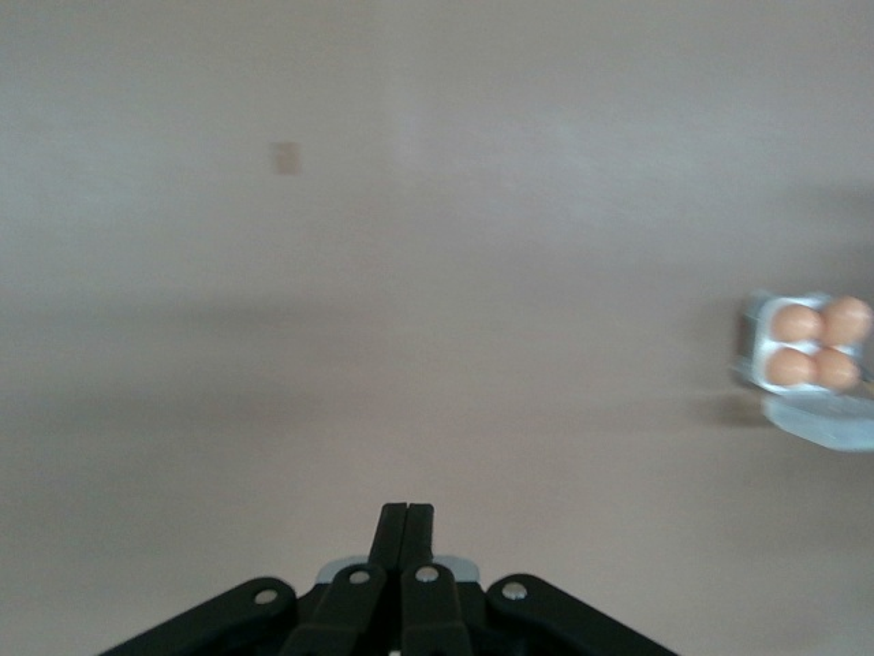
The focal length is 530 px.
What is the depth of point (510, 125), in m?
0.51
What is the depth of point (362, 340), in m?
0.54
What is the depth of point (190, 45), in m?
0.48
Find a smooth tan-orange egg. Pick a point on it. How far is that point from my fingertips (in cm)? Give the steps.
Where the fingertips would meet: at (408, 534), depth ~ 16.4 cm
Smooth tan-orange egg: at (796, 321), depth ~ 51.4 cm
Forward = object depth - fingertip depth = 51.4 - 16.4 = 35.0 cm
Right of the fingertips ~ 35.9 cm
Down from the fingertips ~ -7.4 cm
Distance = sqrt(forward**2 + right**2 + down**2) = sqrt(35.0**2 + 35.9**2 + (-7.4)**2) = 50.7 cm
